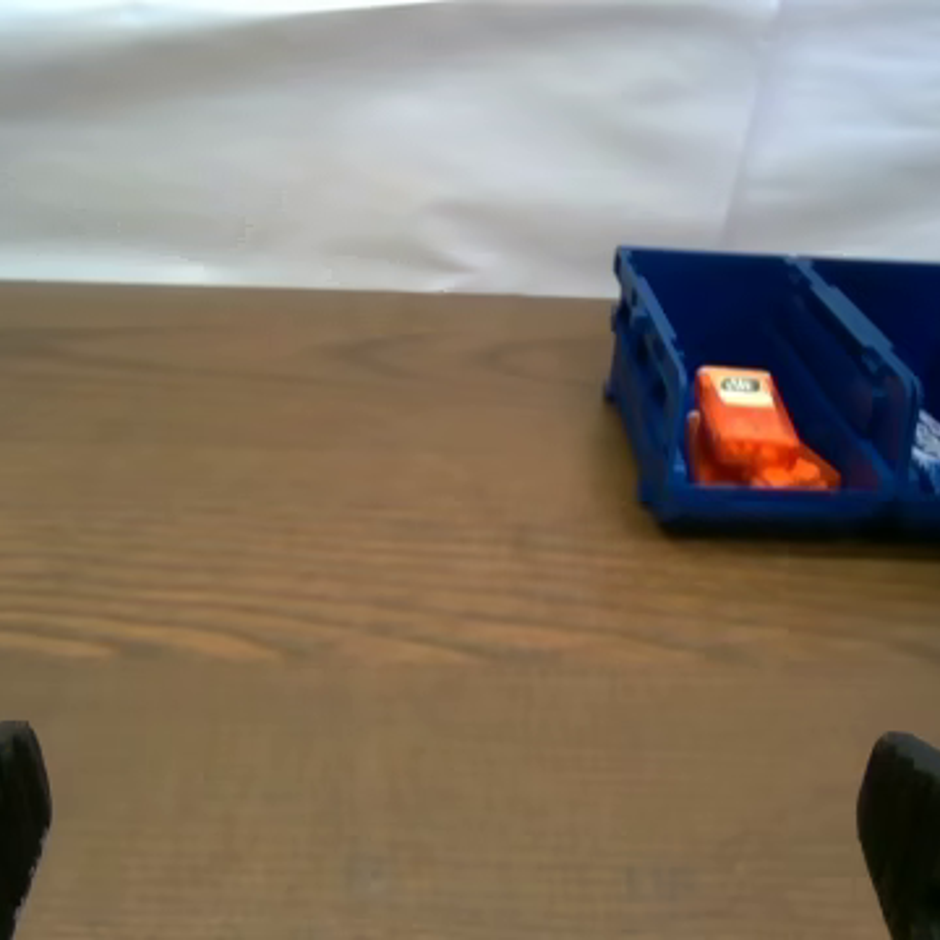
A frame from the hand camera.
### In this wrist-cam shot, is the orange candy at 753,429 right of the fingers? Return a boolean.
true

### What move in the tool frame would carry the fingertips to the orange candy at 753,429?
right 124 mm / down 78 mm / forward 285 mm

